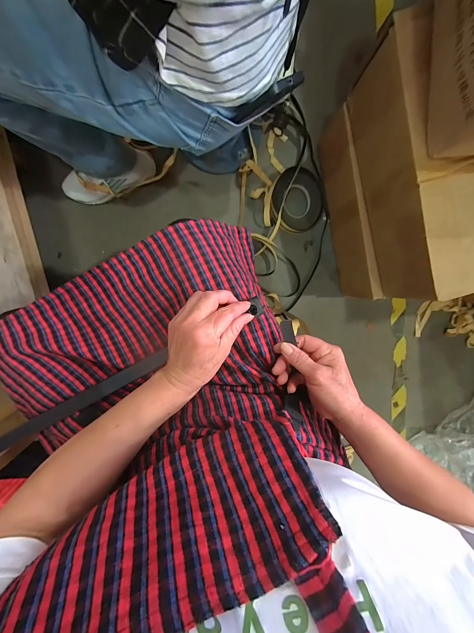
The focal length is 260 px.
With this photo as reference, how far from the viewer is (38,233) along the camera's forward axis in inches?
28.19

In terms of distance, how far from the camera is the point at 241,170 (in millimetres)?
706

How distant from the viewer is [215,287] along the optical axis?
315 millimetres

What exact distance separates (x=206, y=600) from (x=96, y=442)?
166mm

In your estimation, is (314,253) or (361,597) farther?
(314,253)

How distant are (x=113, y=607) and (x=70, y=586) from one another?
0.110ft

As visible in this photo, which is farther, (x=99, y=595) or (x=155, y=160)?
(x=155, y=160)

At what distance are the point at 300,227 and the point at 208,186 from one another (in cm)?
28.0

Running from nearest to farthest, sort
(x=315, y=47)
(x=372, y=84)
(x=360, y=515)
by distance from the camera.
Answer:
(x=360, y=515)
(x=372, y=84)
(x=315, y=47)

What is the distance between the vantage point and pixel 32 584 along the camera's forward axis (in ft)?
0.484

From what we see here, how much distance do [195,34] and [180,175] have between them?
0.504m

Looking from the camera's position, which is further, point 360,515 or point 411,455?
point 411,455

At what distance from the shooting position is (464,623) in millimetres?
130

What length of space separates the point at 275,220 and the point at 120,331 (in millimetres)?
534

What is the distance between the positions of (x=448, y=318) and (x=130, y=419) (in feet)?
3.066

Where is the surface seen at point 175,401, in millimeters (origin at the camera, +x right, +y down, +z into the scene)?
(-65, 89, 270)

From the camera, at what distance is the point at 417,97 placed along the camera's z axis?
0.396m

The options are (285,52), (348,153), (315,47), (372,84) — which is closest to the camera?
(285,52)

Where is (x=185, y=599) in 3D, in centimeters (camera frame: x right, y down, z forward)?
(-2.6, 14.5, 13.2)

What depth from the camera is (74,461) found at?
237 mm

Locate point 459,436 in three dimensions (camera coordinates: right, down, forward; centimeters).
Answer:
(73.1, 39.4, 84.2)

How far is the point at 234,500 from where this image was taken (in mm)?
174

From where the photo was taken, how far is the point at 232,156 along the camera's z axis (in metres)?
0.688
